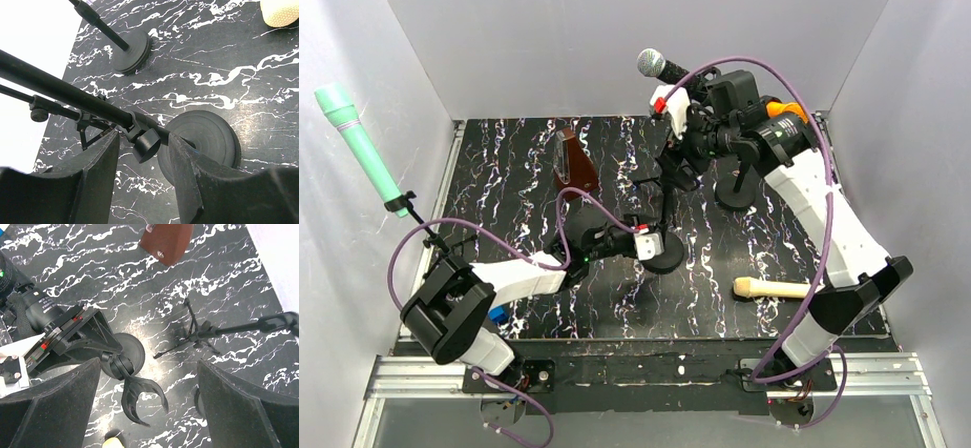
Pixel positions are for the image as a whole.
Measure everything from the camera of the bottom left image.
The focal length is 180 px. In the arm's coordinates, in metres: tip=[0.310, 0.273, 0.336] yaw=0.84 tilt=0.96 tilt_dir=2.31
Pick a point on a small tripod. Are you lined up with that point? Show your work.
Small tripod: pixel (196, 333)
Where the gripper would land if it went straight down: (131, 356)
Gap right in the image ≈ 0.138 m
Gap up in the image ≈ 0.051 m
Image right, in the arm's axes = (cos(yaw), sin(yaw)) = (cos(0.84), sin(0.84)) = (0.667, 0.745)
Image up, in the arm's axes = (-sin(yaw), cos(yaw)) = (-0.745, 0.667)
Move = gap right × image right + gap up × image up = 0.138 × (0.667, 0.745) + 0.051 × (-0.745, 0.667) = (0.054, 0.137) m
New position = tip + move = (0.310, 0.273) + (0.054, 0.137) = (0.364, 0.410) m
Distance to move = √(0.054² + 0.137²) = 0.147 m
Lined up (within 0.02 m)? 0.147 ≥ 0.02, so no
